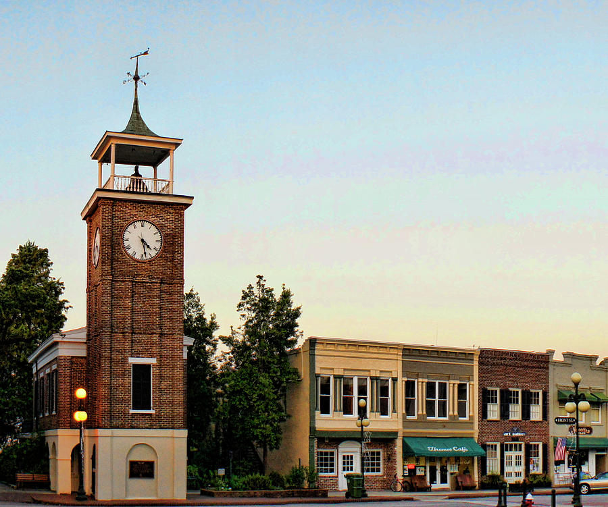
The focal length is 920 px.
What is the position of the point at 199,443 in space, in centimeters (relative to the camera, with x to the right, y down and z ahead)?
(-580, 1058, 5109)

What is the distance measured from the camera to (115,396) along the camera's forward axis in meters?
41.0

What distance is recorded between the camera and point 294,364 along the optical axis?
51.3 metres

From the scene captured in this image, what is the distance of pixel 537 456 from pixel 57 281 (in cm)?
3290

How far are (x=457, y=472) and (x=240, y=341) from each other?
14776 mm

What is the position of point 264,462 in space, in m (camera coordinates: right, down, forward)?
(-2.15, 11.36, 50.03)

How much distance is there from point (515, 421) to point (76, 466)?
26.4 m

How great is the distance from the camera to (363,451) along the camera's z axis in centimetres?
4994

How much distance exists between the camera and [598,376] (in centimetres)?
6062

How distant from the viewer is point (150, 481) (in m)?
41.0

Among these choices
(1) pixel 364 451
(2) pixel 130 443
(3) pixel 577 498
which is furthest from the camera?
(1) pixel 364 451

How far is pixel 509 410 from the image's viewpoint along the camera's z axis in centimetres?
5556

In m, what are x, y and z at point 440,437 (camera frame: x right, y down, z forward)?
(7.81, 10.58, 52.75)

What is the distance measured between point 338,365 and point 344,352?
84 cm

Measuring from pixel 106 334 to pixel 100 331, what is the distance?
0.94ft

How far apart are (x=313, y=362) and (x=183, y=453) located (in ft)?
34.3

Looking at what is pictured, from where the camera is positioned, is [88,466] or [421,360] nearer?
[88,466]

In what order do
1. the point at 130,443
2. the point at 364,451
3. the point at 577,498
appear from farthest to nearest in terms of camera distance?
the point at 364,451, the point at 130,443, the point at 577,498

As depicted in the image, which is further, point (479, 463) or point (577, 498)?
point (479, 463)

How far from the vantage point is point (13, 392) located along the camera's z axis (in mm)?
55156

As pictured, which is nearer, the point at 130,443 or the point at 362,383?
the point at 130,443

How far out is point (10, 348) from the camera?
57.6 metres

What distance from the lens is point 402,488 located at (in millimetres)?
50094
